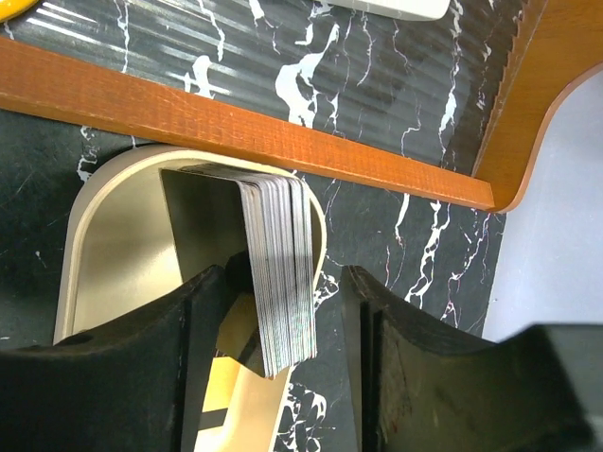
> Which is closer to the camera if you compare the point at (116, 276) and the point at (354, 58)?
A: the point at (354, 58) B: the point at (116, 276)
B
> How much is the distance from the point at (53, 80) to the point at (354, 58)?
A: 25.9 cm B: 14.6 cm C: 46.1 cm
B
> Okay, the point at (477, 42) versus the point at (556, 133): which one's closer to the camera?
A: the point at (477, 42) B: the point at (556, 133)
A
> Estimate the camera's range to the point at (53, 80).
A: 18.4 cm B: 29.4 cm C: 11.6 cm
C
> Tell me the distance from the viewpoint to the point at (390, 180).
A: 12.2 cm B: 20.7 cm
B
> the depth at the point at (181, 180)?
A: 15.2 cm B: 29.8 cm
A
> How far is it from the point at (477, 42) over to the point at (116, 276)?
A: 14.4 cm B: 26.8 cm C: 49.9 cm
B
